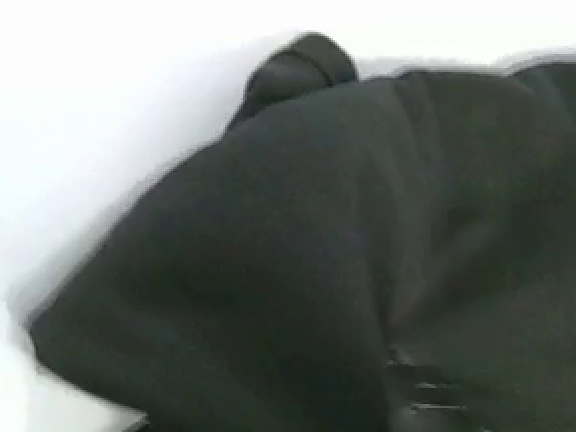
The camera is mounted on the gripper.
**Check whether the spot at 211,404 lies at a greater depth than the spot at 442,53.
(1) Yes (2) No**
2

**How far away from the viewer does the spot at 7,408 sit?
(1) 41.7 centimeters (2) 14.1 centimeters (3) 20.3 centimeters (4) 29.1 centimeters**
2

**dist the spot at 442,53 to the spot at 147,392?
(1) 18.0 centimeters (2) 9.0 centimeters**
2

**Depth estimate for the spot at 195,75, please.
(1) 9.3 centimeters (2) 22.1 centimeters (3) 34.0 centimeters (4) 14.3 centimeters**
4

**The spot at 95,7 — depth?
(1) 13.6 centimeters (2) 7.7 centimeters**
1

